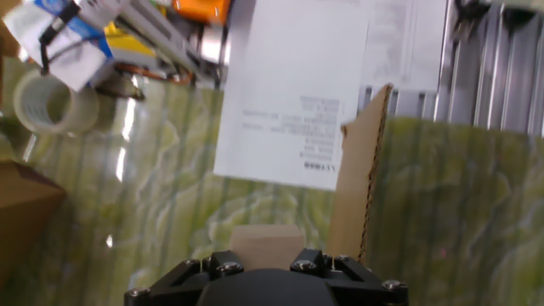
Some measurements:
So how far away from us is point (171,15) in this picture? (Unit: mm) Its depth is about 614 mm.
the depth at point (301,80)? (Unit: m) Looks like 0.602 m.
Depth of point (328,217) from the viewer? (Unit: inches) Looks like 23.1 in.
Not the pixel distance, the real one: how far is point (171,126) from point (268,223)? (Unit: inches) Roughly 8.5 in in a straight line.
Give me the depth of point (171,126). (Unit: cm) It's 61.2 cm away.
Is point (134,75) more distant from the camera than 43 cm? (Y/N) Y
